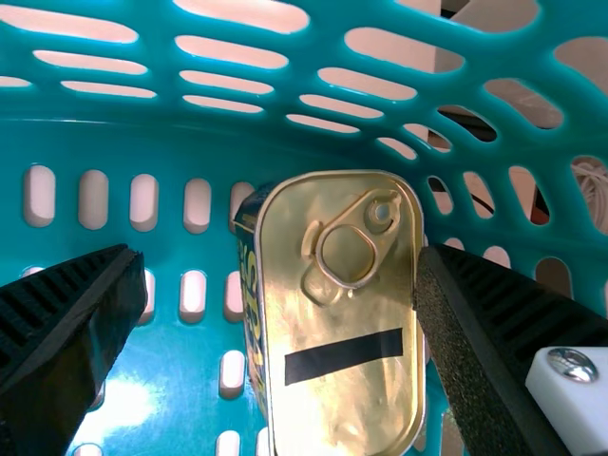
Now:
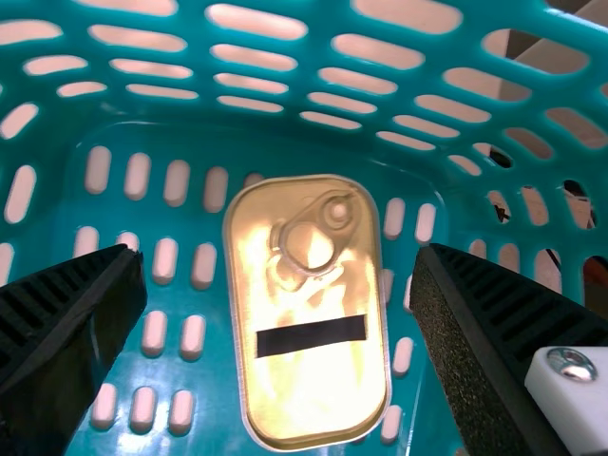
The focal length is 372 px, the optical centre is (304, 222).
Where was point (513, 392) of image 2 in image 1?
on the gripper
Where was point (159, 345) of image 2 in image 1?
hidden
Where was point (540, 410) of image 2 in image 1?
on the gripper
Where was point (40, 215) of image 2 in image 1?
out of view
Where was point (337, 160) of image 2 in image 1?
[253, 136]
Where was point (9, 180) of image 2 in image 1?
out of view
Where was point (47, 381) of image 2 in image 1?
on the gripper
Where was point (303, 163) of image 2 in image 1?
[208, 144]
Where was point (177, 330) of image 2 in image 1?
hidden
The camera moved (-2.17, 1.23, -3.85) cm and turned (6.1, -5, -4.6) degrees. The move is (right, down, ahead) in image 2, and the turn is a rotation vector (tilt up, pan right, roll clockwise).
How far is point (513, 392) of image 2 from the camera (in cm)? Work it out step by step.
Match in image 1: it moves with the camera, so can't triangulate
Estimated depth ~ 6.5 cm
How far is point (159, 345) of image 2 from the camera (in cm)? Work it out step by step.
Match in image 1: hidden, so can't triangulate
Estimated depth ~ 17.6 cm
